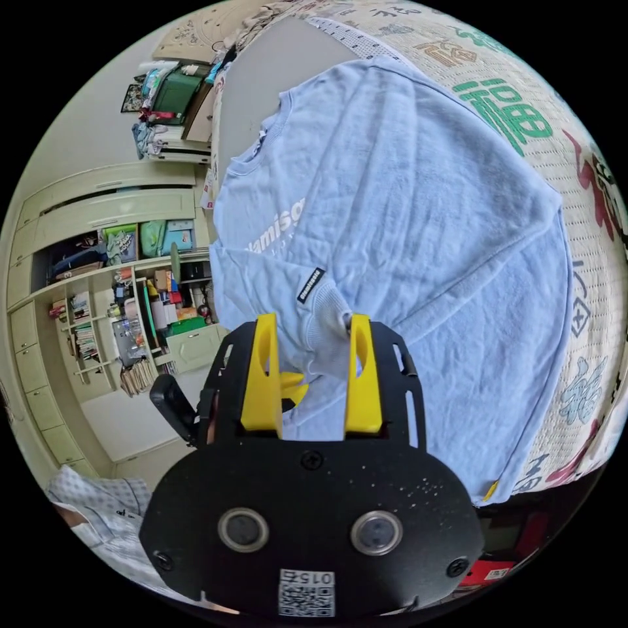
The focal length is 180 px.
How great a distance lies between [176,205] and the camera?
5.087 ft

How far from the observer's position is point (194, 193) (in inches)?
66.28

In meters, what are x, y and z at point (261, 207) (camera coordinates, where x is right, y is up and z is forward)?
(-0.131, 0.269, 0.387)

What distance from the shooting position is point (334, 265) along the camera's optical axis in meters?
0.288

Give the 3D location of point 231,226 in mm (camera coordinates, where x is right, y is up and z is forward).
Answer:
(-258, 286, 495)

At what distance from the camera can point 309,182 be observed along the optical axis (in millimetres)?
294

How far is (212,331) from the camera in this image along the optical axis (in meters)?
1.971

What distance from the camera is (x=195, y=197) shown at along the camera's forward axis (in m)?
1.700

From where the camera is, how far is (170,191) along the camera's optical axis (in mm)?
1448

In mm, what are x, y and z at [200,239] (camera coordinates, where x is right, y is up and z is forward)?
(-1372, 944, 1840)

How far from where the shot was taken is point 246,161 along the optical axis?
15.76 inches

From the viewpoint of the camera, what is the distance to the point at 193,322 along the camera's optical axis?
1949mm

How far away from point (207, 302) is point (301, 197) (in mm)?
2425
